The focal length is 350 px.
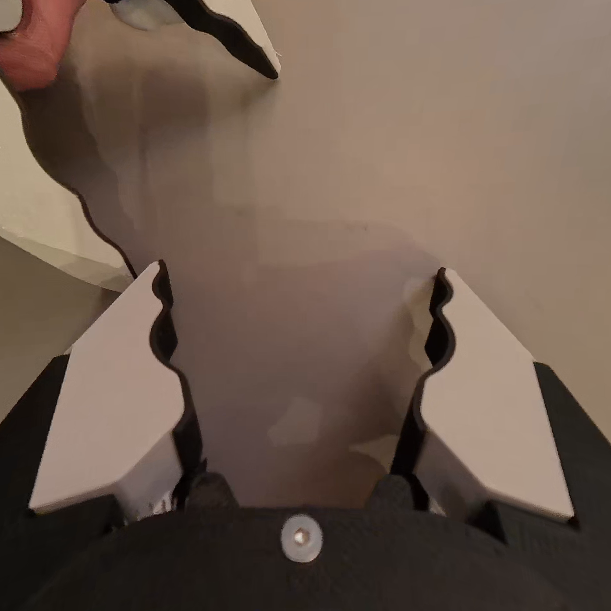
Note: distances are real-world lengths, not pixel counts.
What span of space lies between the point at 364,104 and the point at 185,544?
17.6 cm

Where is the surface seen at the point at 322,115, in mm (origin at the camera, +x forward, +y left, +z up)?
(161, -8, 89)

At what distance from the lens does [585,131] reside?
0.534ft

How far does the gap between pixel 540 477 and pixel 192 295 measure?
4.94 inches

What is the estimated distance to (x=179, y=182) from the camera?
0.15m

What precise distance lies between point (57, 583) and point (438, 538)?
0.05 metres

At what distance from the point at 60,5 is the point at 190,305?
12.1 centimetres

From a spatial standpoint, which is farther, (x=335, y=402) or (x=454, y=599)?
(x=335, y=402)

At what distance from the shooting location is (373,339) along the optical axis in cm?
14.5

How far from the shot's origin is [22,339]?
140mm

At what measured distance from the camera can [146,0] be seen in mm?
135

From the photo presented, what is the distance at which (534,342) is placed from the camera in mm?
146

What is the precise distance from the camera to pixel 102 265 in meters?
0.12

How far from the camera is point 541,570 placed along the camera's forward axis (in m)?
0.05

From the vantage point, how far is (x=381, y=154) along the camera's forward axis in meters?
0.16

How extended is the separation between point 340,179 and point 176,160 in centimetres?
7.4

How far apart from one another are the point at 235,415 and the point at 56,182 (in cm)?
9.9

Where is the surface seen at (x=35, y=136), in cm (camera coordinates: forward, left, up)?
(15.6, 12.3, 7.7)

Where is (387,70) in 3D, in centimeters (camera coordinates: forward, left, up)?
(16.6, -3.9, 11.3)
